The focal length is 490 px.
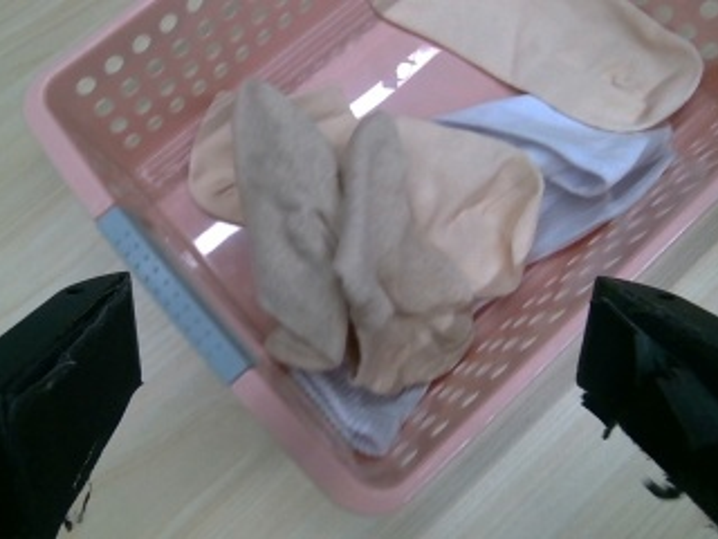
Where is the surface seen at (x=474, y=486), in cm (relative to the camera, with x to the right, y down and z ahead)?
(5.5, 10.5, 24.0)

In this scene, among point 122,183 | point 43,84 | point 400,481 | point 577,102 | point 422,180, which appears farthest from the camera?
point 577,102

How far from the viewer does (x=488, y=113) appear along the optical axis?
0.265 meters

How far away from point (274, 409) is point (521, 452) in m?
0.142

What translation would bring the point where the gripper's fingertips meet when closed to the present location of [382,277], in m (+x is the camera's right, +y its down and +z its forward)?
(0.011, -0.004, 0.098)

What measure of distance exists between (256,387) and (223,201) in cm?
12.7

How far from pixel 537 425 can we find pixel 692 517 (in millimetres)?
81

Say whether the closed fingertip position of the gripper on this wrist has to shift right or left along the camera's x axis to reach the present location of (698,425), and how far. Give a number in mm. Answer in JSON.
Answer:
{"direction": "right", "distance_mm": 47}

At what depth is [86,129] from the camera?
0.210m

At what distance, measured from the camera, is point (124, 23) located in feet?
0.631

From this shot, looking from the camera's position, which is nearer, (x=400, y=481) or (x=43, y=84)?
(x=400, y=481)

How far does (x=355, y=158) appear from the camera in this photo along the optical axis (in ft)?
0.740

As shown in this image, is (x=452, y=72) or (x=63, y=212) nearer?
(x=63, y=212)

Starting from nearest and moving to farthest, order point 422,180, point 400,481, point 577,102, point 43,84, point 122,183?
point 400,481
point 43,84
point 122,183
point 422,180
point 577,102

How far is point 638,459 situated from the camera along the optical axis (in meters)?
0.248

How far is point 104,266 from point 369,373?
15.6 cm

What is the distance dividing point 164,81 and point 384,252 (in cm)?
13.9

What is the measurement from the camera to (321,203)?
0.694ft

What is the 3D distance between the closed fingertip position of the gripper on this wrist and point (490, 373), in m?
0.094

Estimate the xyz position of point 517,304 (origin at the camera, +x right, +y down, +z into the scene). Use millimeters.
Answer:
(75, 17, 242)

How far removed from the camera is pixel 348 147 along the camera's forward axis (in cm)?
22.8

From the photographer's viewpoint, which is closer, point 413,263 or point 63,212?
point 413,263

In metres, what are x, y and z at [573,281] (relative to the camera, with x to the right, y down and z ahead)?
(0.088, 0.005, 0.211)

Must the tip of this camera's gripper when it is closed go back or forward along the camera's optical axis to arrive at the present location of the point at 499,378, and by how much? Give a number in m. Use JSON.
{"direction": "forward", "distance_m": 0.062}

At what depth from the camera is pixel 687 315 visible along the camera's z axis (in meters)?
0.076

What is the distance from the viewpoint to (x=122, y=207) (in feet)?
0.583

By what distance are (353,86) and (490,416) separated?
0.645ft
